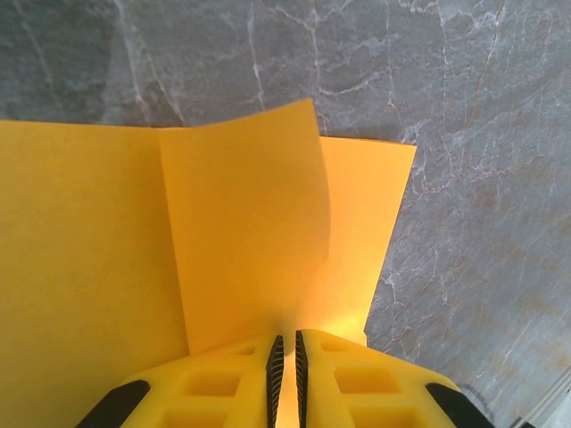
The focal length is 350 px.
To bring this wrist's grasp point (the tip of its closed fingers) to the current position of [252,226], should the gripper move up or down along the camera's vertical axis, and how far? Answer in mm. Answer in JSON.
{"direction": "up", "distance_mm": 32}

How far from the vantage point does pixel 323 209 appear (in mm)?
87

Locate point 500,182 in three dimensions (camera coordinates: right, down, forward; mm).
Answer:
(91, -13, 144)

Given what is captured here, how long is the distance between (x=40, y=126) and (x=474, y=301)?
186 mm

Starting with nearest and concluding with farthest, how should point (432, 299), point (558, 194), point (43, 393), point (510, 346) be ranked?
1. point (43, 393)
2. point (432, 299)
3. point (558, 194)
4. point (510, 346)

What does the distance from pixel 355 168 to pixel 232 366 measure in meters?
0.05

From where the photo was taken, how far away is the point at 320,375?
66 mm

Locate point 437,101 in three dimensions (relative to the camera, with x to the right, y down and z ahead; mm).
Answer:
(45, -33, 100)

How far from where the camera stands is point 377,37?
0.259ft

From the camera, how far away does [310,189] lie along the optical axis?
82 mm

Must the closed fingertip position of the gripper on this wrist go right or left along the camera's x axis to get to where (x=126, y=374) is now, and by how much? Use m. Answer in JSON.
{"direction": "left", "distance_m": 0.032}

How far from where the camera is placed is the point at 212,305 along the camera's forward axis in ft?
0.25

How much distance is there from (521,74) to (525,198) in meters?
0.07

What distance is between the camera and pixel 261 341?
0.266ft

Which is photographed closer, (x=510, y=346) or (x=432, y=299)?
(x=432, y=299)

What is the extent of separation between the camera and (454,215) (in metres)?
0.13

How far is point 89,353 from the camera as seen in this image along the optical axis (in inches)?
2.48

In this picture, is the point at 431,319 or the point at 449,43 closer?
the point at 449,43

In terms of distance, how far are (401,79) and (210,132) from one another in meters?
0.05

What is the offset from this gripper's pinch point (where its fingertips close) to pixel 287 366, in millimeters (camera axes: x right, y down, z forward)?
(1, 9, 6)

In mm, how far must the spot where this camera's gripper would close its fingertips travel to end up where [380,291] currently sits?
40

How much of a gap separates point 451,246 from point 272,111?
10.0 centimetres

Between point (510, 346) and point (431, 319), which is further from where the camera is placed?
point (510, 346)

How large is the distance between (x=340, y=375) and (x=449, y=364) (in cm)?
14.1

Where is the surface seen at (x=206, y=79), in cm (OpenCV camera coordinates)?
(-1.3, -2.3, 6.0)

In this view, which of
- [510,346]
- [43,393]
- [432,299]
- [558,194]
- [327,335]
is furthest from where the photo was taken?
[510,346]

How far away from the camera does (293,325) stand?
94 millimetres
